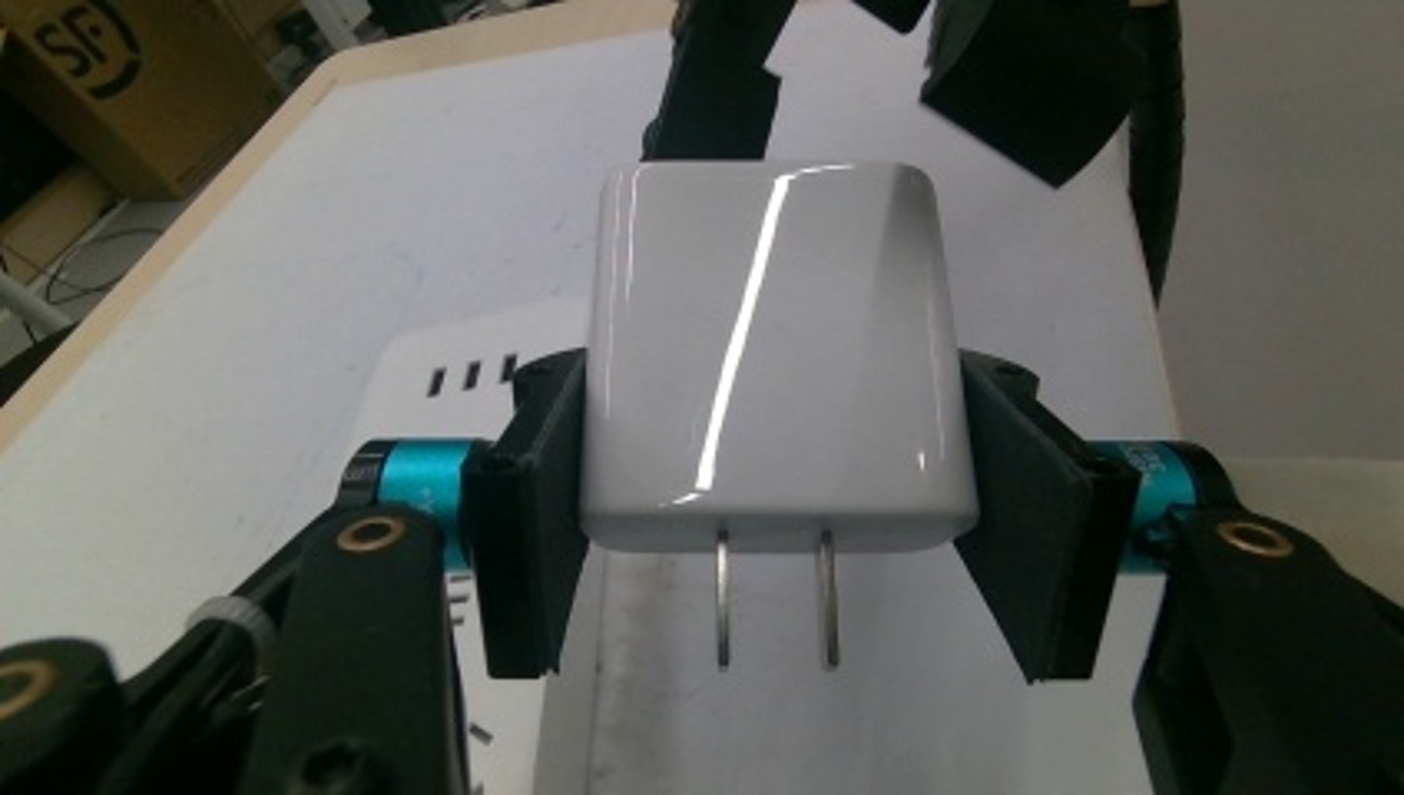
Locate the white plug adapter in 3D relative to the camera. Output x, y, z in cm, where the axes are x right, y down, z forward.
(0.9, 0.1, 8.9)

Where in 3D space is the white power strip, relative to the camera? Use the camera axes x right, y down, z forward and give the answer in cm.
(-9.2, -0.5, 25.4)

